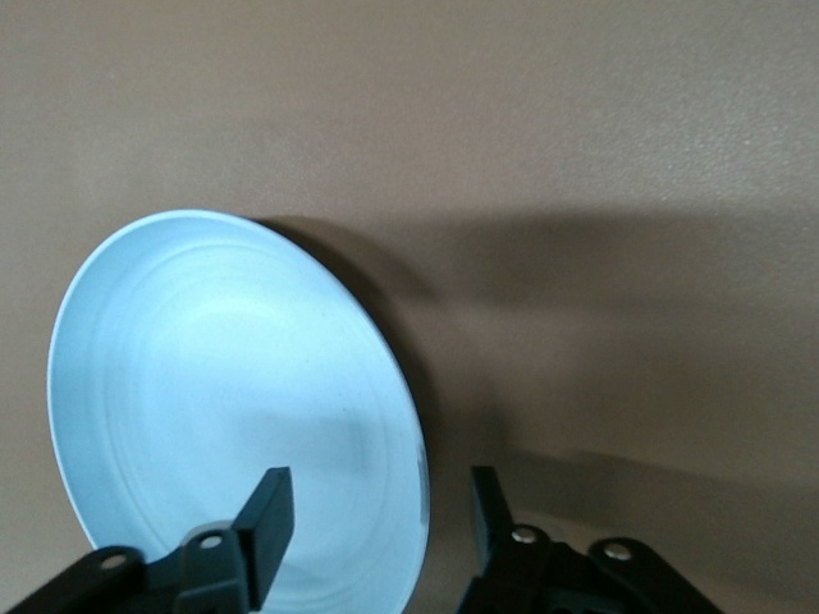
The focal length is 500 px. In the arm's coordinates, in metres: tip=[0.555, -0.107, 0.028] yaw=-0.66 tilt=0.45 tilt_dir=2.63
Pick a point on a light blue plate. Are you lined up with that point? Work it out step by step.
Light blue plate: at (214, 358)
Spot straight below the gripper: (407, 461)
Offset right in the picture ≈ -0.099 m
Offset up in the picture ≈ 0.027 m
Picture right, in the arm's axes = (cos(yaw), sin(yaw)) = (cos(-0.66), sin(-0.66)) = (0.790, -0.613)
Picture up, in the arm's axes = (-sin(yaw), cos(yaw)) = (0.613, 0.790)
Move = offset right * picture right + offset up * picture up = -0.099 * (0.790, -0.613) + 0.027 * (0.613, 0.790) = (-0.062, 0.082) m
Target = tip + move = (0.555, -0.107) + (-0.062, 0.082) = (0.493, -0.025) m
Length of the move = sqrt((-0.062)^2 + 0.082^2) = 0.103 m
Lined up (within 0.02 m)? 0.103 >= 0.02, so no
